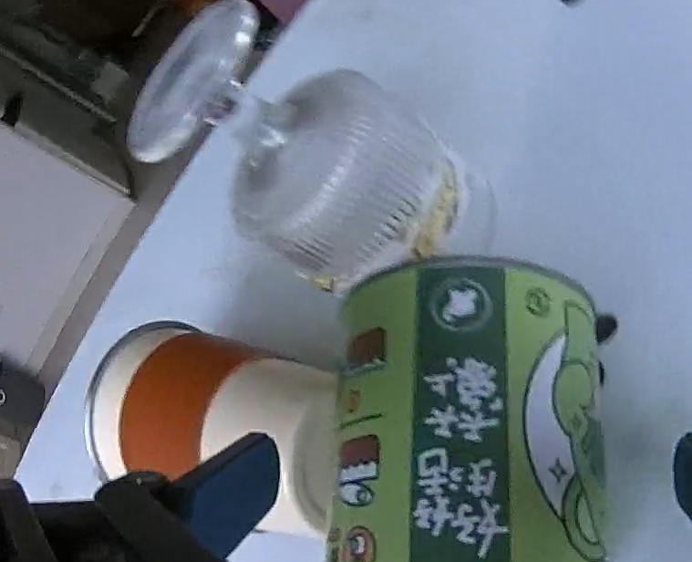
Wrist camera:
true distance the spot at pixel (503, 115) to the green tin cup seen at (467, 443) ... 17.0 centimeters
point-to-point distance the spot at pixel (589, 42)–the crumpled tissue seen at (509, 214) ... not in this picture
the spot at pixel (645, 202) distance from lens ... 20.1 centimeters
